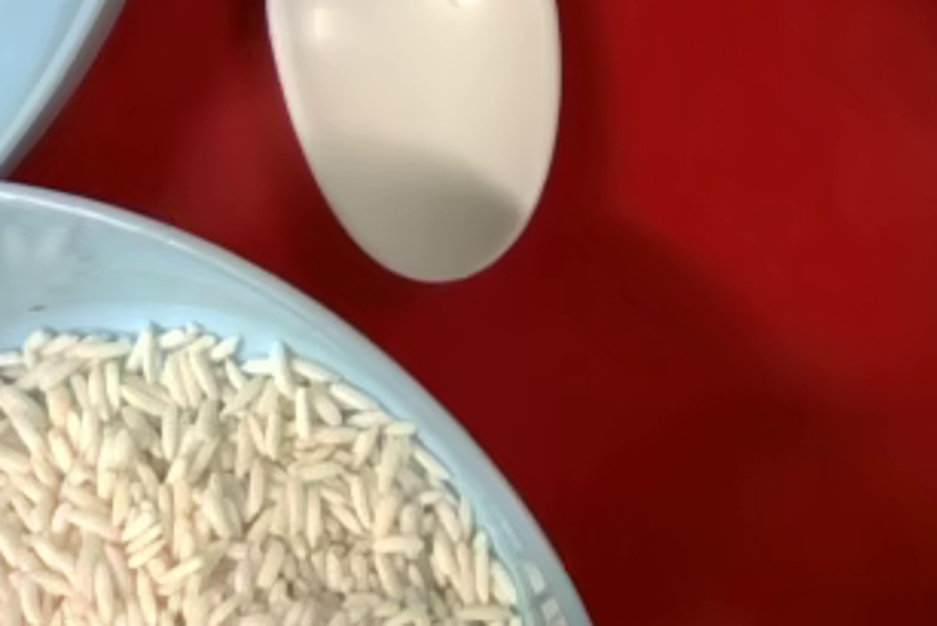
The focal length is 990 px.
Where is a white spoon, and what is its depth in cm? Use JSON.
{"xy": [413, 4], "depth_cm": 11.0}
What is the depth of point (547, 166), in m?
0.115
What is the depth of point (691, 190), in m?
0.121
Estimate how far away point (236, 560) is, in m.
0.121
